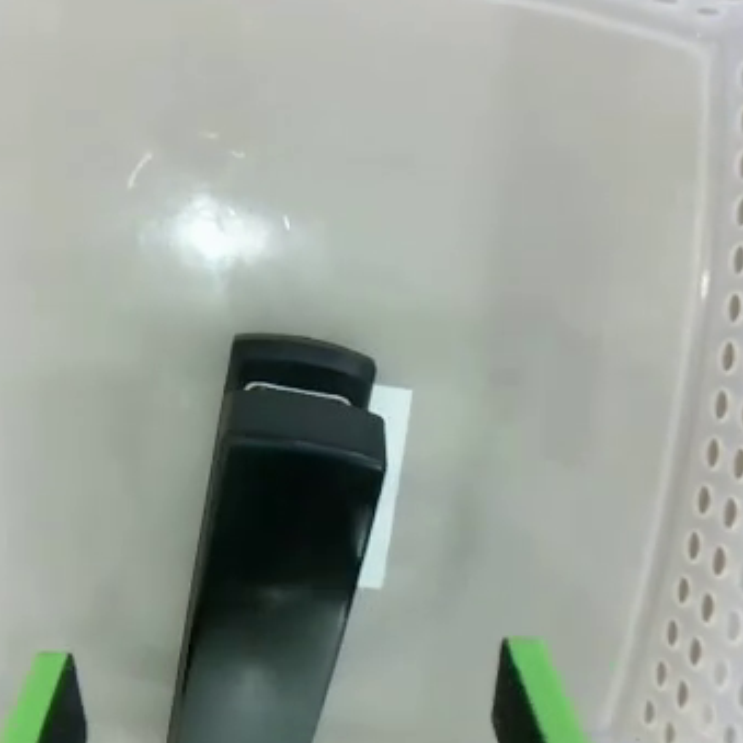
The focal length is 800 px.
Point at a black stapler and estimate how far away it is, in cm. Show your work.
Pixel: (272, 656)
Opposite edges: (193, 584), (349, 610)
Apparent span = √((349 − 193)² + (610 − 584)²) = 158 px
True span ≈ 2.9 cm
Distance from the camera = focal length × true span / apparent span = 800 × 2.9 / 158 = 14.7 cm
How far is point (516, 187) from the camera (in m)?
0.175
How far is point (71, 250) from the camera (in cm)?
17.7
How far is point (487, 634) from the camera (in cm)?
19.6
